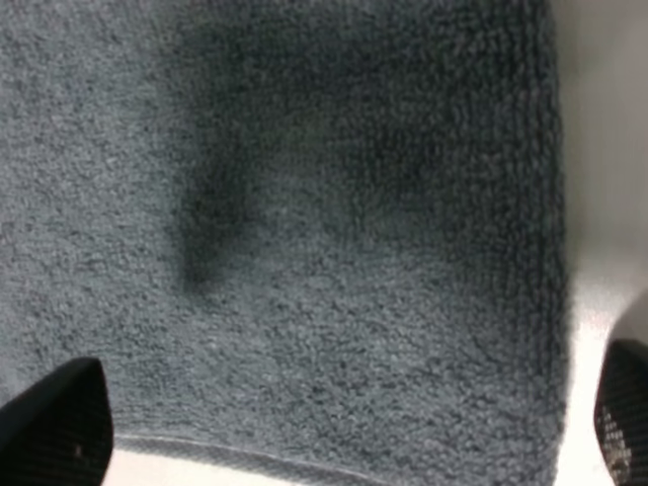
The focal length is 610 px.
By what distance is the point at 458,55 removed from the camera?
11.2 cm

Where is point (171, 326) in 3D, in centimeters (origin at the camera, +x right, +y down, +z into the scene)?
(-4.1, 2.0, 15.8)

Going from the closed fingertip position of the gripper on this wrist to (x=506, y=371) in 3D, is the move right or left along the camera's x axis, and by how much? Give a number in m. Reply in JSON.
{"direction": "right", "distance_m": 0.033}

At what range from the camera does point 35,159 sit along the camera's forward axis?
16.2cm

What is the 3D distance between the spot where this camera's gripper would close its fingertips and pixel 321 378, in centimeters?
2.1

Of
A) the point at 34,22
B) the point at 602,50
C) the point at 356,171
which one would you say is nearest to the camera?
the point at 602,50

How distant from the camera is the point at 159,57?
0.14 meters

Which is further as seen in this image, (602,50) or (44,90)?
(44,90)

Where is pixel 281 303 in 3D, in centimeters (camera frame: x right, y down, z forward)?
(-1.1, 1.3, 14.2)

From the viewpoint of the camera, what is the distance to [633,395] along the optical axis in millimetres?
110

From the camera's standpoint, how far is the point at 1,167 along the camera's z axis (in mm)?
167

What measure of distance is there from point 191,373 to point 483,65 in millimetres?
103

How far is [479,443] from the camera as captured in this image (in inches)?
5.20

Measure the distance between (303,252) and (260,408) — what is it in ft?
0.15

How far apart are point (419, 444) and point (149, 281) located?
0.08 meters

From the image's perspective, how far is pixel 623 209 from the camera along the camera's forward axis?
112 mm

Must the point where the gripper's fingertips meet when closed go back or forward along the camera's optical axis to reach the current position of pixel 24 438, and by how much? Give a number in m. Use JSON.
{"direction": "back", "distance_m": 0.030}

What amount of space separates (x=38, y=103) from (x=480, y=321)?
0.12 m

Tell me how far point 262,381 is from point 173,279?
1.32 inches

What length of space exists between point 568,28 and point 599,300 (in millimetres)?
51

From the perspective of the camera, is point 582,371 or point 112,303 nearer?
point 582,371

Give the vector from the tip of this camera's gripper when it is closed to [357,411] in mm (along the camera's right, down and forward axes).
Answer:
(3, 8, 19)

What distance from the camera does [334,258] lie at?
13.3 centimetres

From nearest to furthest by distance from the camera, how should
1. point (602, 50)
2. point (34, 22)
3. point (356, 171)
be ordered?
point (602, 50), point (356, 171), point (34, 22)

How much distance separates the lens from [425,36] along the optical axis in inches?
4.49

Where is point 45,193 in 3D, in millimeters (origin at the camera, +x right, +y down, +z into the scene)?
(-75, -14, 163)
